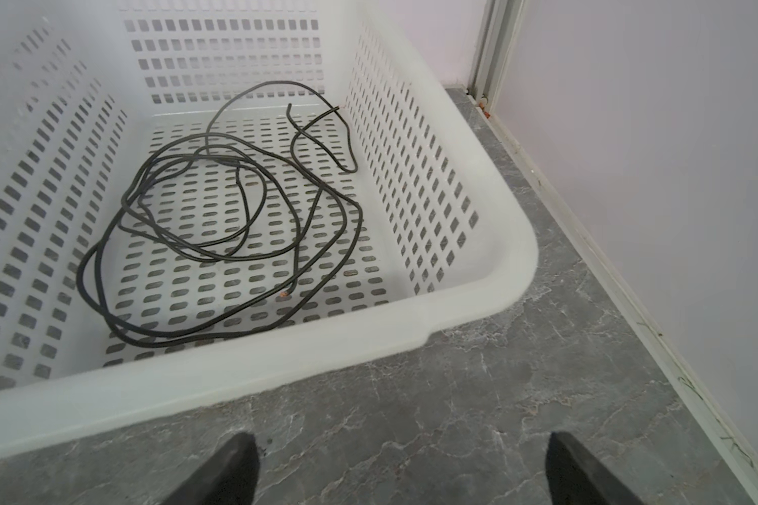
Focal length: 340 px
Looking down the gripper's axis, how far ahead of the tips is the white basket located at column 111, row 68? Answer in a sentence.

The white basket located at column 111, row 68 lies ahead of the gripper tips, along the gripper axis, by 270 mm.

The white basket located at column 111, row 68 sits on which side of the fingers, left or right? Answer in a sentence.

Aligning the TCP with the white basket located at column 111, row 68 requires a shift to the left.

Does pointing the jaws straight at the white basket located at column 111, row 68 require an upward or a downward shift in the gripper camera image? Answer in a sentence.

Aiming the end effector at the white basket located at column 111, row 68 requires, in the camera image, a move up.

